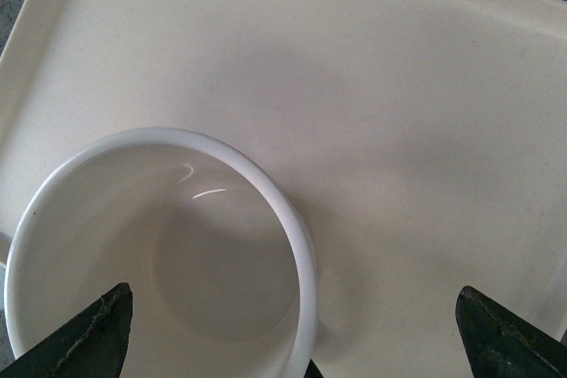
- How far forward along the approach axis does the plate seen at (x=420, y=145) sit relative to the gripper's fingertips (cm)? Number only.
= 9.6
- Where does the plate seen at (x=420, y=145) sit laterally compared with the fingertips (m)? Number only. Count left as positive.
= -0.065
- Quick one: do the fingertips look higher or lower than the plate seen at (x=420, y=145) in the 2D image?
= lower
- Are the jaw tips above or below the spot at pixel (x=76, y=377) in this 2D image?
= above
